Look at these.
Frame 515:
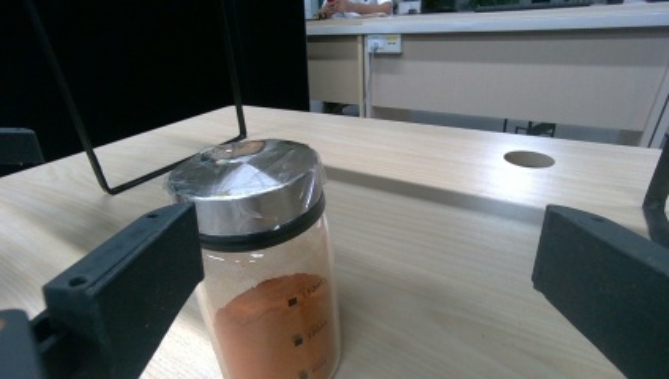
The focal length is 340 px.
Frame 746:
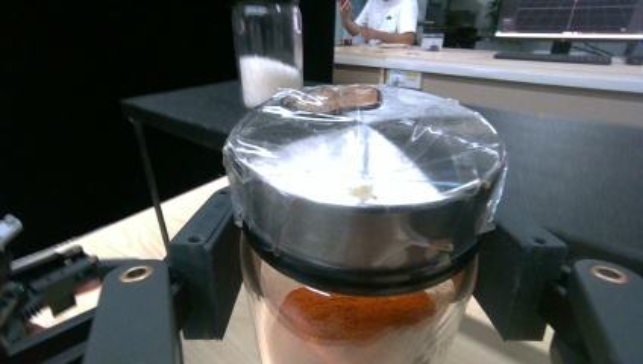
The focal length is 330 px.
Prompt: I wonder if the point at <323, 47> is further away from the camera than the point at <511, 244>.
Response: yes

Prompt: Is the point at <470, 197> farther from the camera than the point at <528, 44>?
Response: no

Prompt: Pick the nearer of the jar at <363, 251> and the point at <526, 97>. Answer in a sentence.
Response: Looking at the jar at <363, 251> and the point at <526, 97>, the camera sits closer to the jar at <363, 251>.

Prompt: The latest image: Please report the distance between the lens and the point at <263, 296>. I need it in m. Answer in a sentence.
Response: The camera depth at the point at <263, 296> is 0.08 m.

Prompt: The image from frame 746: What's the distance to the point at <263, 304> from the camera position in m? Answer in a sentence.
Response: From the lens, the point at <263, 304> is about 0.08 m away.

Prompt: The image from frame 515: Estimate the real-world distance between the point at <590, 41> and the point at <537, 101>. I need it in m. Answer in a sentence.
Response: The vector from the point at <590, 41> to the point at <537, 101> has a length of 0.27 m.

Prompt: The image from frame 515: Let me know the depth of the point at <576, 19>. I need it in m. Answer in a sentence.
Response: From where the picture was taken, the point at <576, 19> is about 1.26 m away.

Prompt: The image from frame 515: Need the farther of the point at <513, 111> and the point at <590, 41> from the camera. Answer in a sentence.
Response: Between the point at <513, 111> and the point at <590, 41>, the greater distance from the camera belongs to the point at <513, 111>.

